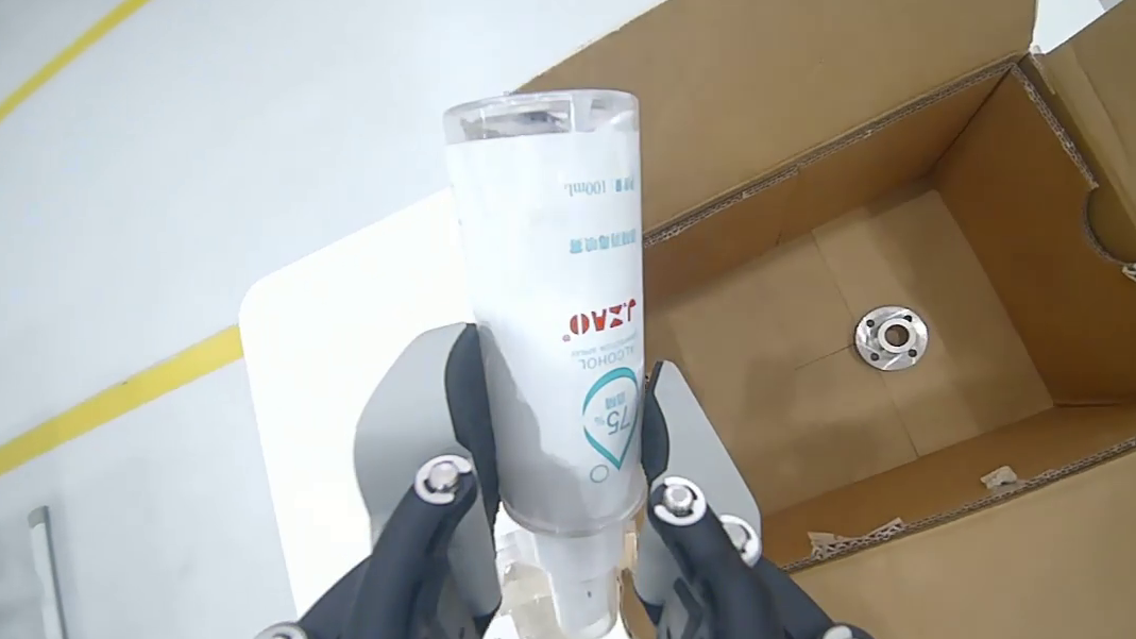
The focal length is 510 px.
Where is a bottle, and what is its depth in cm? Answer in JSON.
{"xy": [544, 257], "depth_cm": 9.7}
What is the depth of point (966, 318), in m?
0.422
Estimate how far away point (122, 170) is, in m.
1.577
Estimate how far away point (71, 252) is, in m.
1.595
